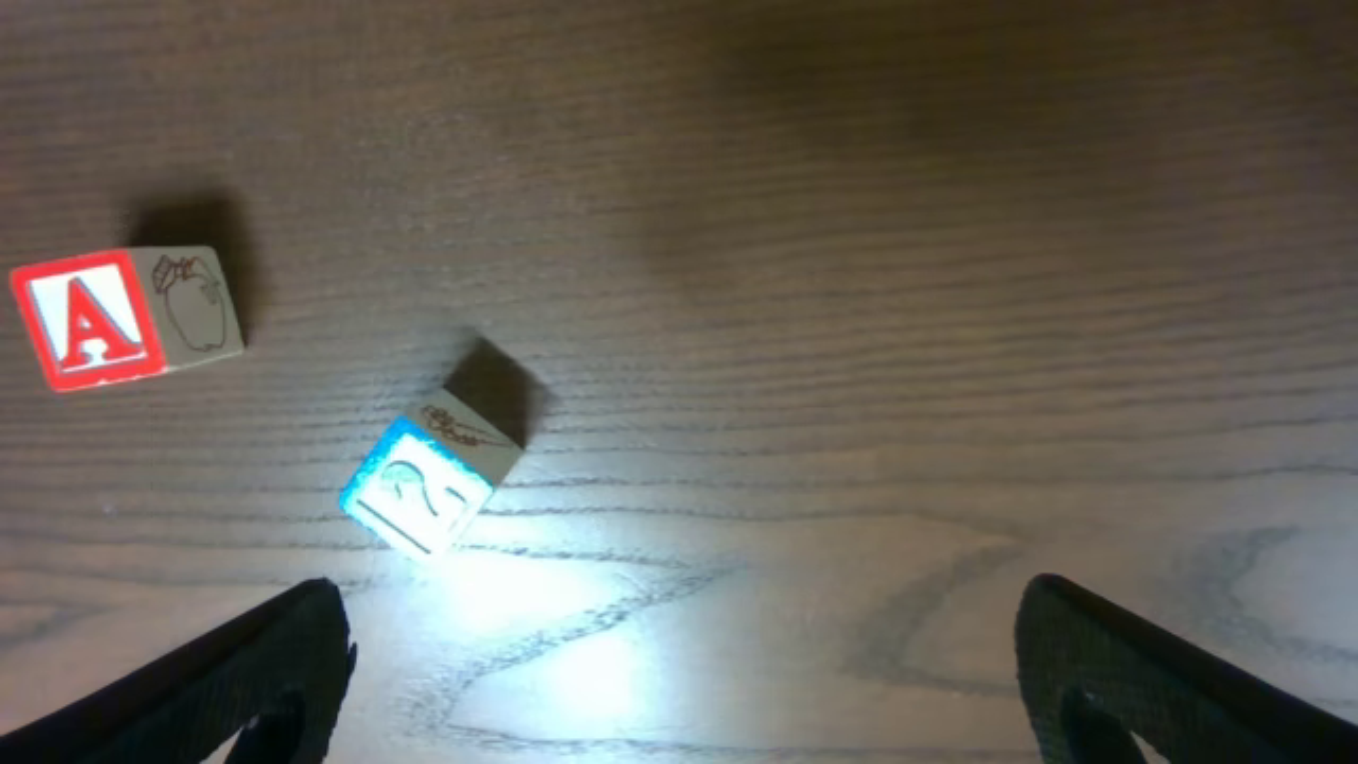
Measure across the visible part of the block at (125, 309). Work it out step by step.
Actual span ≈ 2.9 cm
Edge pixels: (115, 251), (138, 376)
Apparent span = √((138 - 115)² + (376 - 251)²) = 127 px
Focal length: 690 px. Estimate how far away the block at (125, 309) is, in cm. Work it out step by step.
Distance from the camera = focal length · actual span / apparent span = 690 · 2.9 / 127 = 15.8 cm
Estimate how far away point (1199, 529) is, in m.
0.196
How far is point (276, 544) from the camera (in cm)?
20.1
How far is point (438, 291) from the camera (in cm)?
18.5
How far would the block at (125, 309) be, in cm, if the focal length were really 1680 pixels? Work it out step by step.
Distance from the camera = focal length · actual span / apparent span = 1680 · 2.9 / 127 = 38.4 cm
